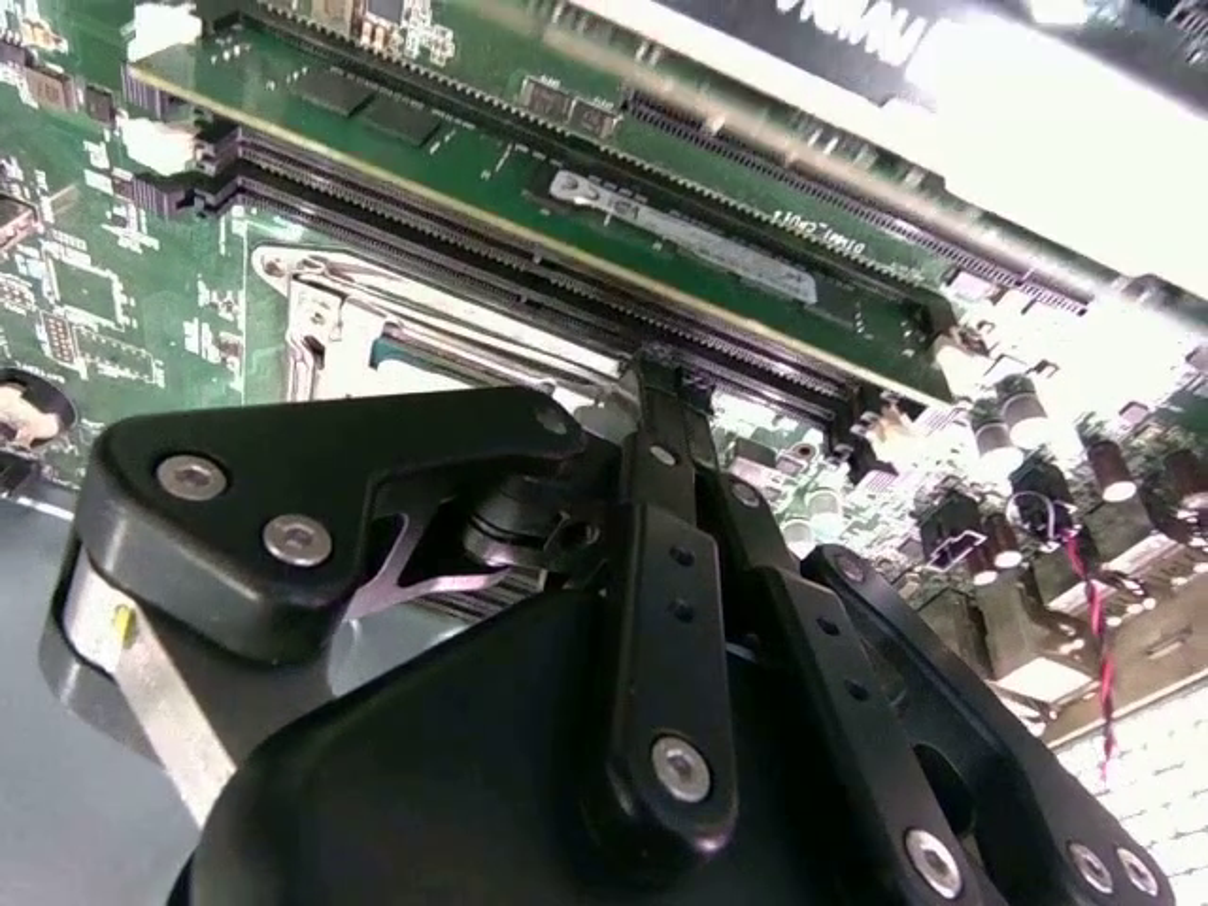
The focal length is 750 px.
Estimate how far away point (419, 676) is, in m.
0.07
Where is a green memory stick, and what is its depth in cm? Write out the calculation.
Location: (701, 238)
Edge pixels: (182, 47), (925, 343)
Size in pixels = √((925 - 182)² + (343 - 47)²) = 800 px
Real size ≈ 12.9 cm
Distance = focal length · real size / size in pixels = 750 · 12.9 / 800 = 12.1 cm
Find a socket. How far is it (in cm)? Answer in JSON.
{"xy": [352, 331], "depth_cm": 16.3}
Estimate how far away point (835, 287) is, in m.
0.13
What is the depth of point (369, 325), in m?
0.16
